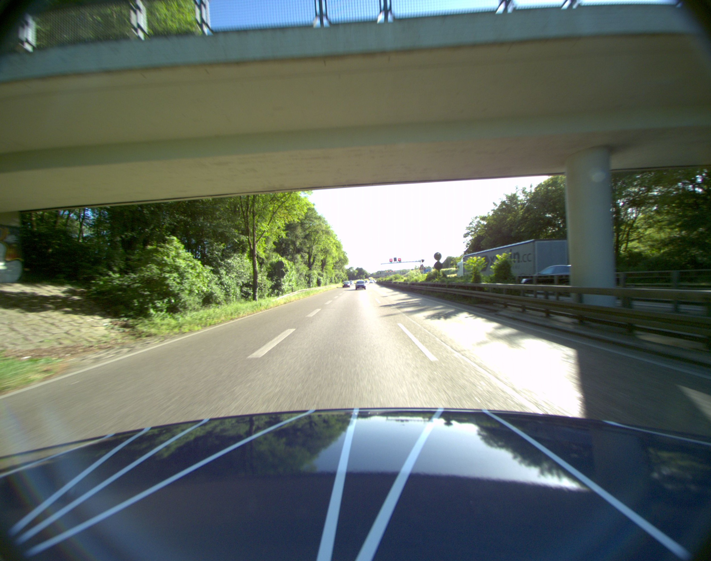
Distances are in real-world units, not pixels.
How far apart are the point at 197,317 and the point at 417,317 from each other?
10950mm

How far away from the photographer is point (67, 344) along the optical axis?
812cm

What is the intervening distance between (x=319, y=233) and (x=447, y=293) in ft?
92.1

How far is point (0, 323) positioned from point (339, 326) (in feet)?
34.3

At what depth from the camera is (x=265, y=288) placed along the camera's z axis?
2310cm

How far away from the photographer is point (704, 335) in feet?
13.5

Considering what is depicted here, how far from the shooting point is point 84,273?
461 inches

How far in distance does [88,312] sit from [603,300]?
17.5 metres

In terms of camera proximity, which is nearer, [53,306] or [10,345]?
[10,345]

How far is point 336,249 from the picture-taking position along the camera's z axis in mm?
64066

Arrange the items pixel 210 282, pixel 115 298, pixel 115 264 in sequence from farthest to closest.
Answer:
pixel 210 282 → pixel 115 264 → pixel 115 298

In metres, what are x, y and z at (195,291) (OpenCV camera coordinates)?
(-8.82, 0.43, 13.68)

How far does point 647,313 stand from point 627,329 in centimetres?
388

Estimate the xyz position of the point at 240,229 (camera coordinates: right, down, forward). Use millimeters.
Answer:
(-10041, -4621, 21453)

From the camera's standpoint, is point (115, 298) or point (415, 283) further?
point (415, 283)

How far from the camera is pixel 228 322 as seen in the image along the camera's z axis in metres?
11.0

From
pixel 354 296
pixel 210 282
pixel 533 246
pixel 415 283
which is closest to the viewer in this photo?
pixel 210 282

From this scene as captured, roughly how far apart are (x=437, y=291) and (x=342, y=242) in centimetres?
4490

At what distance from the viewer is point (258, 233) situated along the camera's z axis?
2206cm

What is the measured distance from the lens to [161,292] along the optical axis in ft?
38.8

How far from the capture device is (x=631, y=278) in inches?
317

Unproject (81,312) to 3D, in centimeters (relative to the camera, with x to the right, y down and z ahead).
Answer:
(-1107, 118, 1004)

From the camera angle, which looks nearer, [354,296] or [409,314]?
[409,314]
